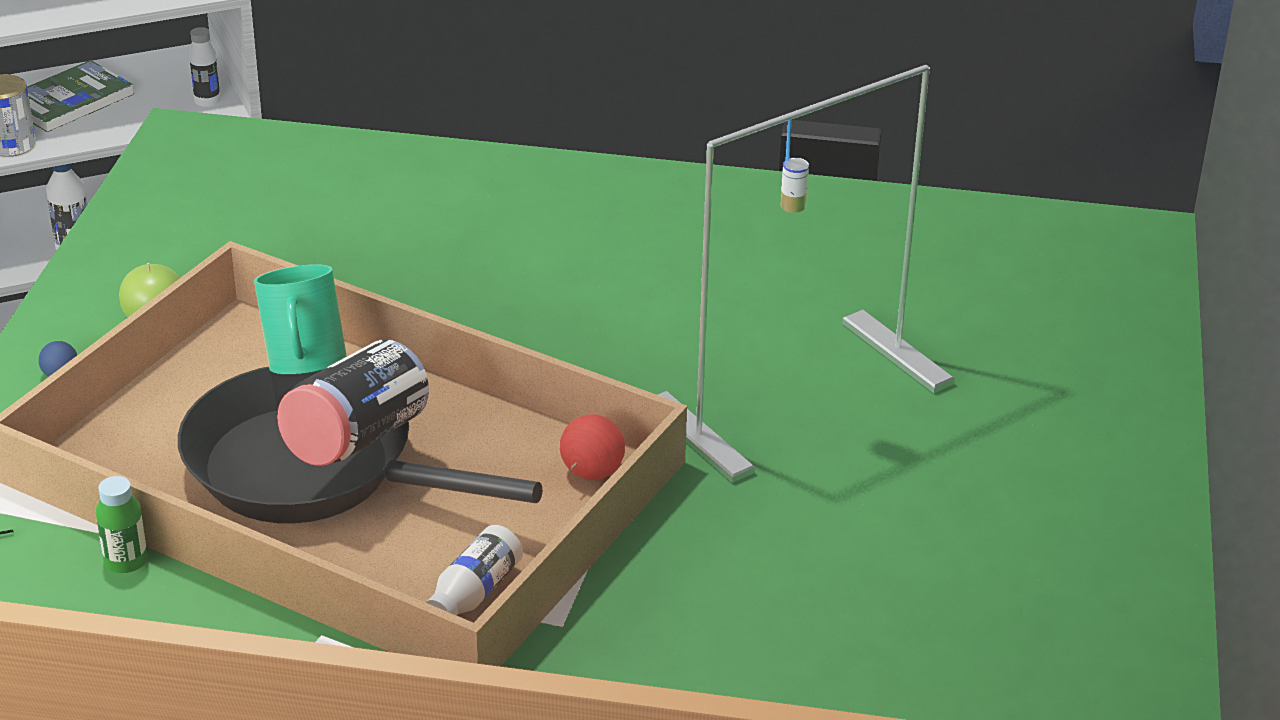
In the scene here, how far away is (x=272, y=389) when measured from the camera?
247.5 centimetres

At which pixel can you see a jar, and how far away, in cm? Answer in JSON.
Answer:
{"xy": [353, 403], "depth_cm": 226.9}

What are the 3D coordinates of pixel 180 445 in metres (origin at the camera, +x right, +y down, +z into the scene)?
(-0.475, 0.088, 2.362)

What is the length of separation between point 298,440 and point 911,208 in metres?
0.705

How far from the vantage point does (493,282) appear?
2696 millimetres

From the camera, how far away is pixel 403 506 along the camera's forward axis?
7.738 ft

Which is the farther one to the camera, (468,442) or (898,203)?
(898,203)

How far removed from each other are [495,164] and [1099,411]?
0.852m

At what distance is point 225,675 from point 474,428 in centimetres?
79.9

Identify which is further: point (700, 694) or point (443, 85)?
point (443, 85)

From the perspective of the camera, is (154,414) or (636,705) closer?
(636,705)

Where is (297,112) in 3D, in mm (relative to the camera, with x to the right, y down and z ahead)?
(-690, -499, 4608)

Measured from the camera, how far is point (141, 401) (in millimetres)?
2494

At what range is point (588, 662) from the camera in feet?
7.162

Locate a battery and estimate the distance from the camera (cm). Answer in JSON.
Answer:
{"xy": [794, 185], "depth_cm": 231.2}

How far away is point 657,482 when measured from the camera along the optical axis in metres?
2.379

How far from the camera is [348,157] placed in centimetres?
291.8

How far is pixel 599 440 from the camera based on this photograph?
92.74 inches

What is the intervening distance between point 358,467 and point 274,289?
0.680ft
